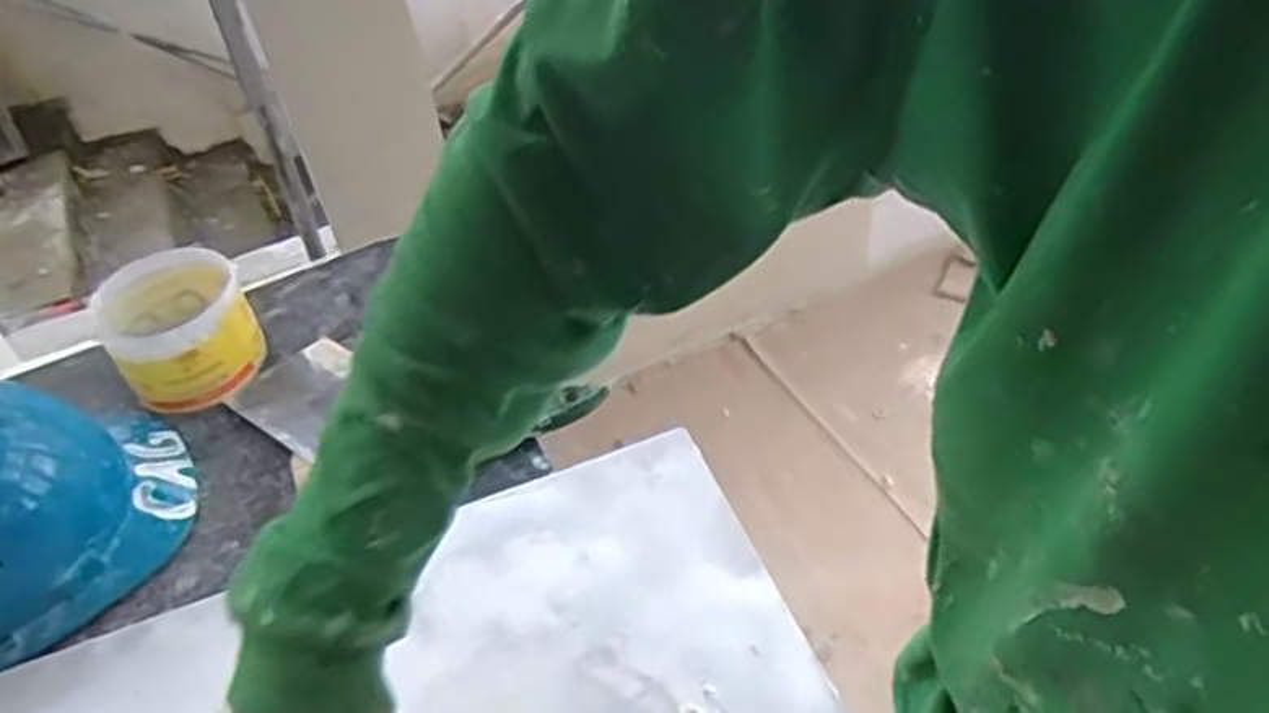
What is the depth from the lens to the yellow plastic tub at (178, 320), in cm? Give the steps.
Edges: (147, 256), (211, 406)
Actual size across the line of sight ≈ 13.8 cm
Size in pixels = √((211 - 147)² + (406 - 256)²) = 163 px
Focal length ≈ 990 px
Depth = focal length × actual size / size in pixels = 990 × 13.8 / 163 = 83.8 cm
